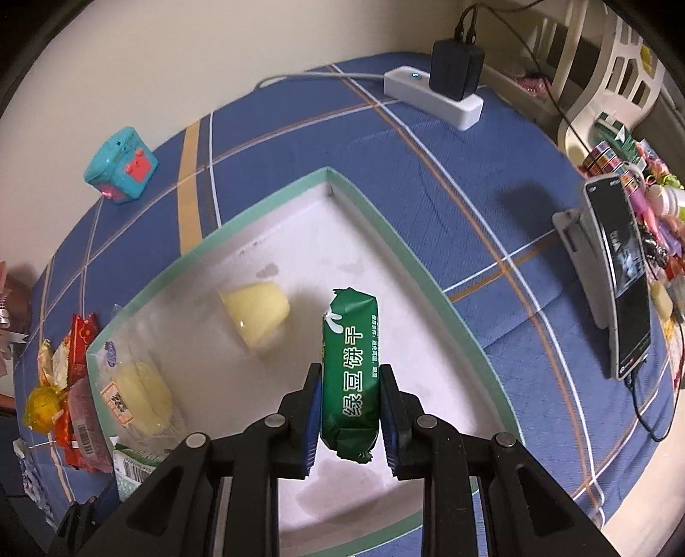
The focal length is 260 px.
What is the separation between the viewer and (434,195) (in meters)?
0.19

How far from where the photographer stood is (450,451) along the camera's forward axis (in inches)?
2.41

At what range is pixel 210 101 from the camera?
0.881 ft

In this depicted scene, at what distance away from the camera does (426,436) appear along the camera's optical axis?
70mm

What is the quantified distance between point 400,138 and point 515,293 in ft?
0.57

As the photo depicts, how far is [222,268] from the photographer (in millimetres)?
193

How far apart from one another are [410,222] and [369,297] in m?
0.10

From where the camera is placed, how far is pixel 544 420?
13.3 centimetres

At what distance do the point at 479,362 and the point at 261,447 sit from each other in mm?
120

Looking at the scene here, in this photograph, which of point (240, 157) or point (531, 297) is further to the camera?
point (240, 157)

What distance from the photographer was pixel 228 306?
141mm

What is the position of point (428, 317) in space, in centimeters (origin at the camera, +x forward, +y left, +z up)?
(15.9, -5.1, -1.0)

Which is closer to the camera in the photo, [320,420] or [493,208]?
[320,420]

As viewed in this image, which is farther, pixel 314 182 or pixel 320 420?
pixel 314 182

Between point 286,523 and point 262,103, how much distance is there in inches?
17.52

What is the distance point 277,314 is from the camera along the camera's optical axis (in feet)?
0.49

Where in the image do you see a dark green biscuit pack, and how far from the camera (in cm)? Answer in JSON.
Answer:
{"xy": [351, 373], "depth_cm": 10.4}

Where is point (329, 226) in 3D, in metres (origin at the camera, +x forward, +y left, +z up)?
(0.192, 0.013, 0.057)
